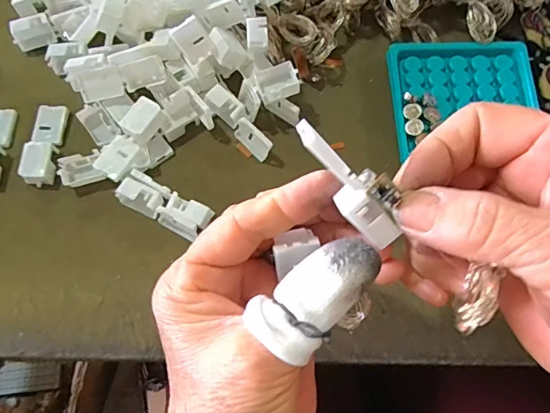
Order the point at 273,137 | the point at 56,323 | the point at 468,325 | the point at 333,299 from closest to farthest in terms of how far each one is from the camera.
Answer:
the point at 468,325 < the point at 333,299 < the point at 56,323 < the point at 273,137

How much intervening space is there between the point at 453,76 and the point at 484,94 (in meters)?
0.024

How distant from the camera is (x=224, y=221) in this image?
183 mm

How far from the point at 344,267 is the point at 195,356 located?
6.5 centimetres

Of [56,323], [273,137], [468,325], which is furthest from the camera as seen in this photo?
[273,137]

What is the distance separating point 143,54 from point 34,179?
0.106 metres

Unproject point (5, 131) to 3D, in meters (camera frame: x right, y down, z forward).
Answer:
(-0.178, -0.050, 0.306)

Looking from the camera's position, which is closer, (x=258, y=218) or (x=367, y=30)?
(x=258, y=218)

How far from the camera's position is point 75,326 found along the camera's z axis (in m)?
0.271

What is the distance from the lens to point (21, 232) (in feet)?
0.941

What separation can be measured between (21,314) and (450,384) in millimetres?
297

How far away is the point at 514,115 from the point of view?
0.161m

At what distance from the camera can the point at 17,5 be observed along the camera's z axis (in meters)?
0.323

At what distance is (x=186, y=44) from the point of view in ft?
0.937

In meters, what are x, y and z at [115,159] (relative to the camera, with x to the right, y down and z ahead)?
(-0.099, -0.029, 0.287)

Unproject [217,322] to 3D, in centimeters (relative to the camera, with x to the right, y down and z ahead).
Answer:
(-2.1, 4.3, 17.2)

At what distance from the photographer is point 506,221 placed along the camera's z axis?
0.140 metres

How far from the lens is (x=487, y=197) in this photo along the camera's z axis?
0.485 feet

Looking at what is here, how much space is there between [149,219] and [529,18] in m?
0.299

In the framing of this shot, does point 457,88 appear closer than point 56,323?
No

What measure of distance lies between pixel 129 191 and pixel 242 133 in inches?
3.22

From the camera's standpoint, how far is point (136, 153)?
0.290 meters

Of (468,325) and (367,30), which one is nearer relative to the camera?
(468,325)
